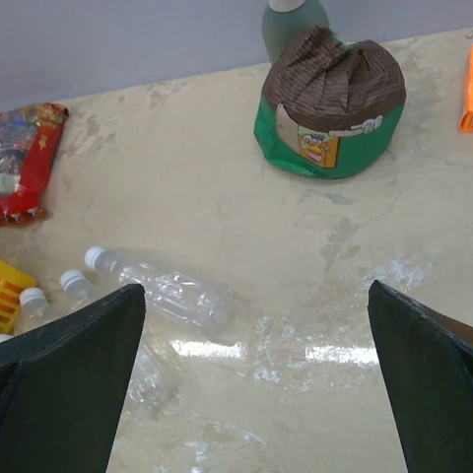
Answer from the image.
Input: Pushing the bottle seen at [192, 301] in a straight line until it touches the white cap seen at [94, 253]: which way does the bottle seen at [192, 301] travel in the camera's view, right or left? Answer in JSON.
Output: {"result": "left"}
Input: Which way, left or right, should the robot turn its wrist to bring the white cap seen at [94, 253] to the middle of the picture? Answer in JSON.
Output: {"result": "left"}
